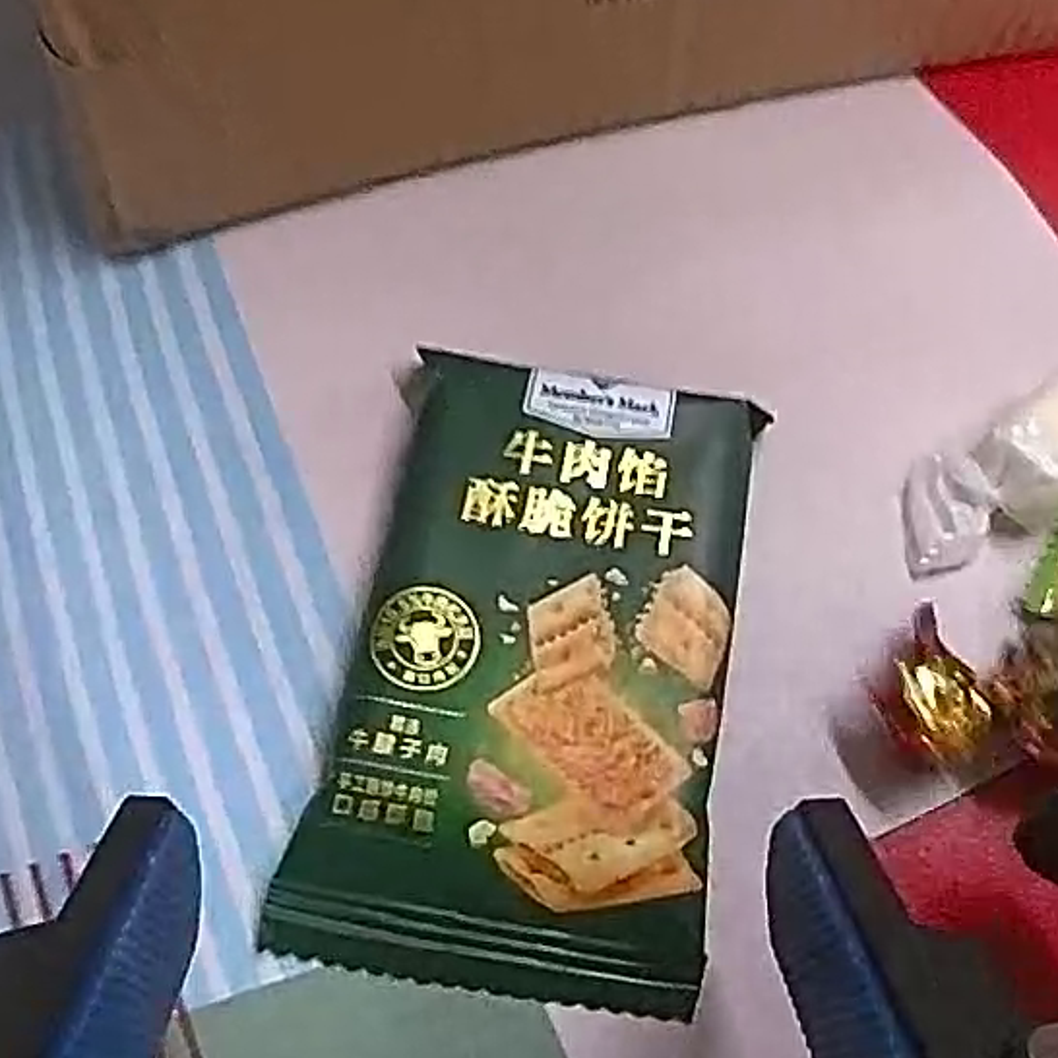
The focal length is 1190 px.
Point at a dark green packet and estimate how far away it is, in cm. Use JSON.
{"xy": [512, 832], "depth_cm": 13.8}
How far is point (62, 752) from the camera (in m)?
0.152
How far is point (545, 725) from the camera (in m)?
0.143
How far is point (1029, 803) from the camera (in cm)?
14.8
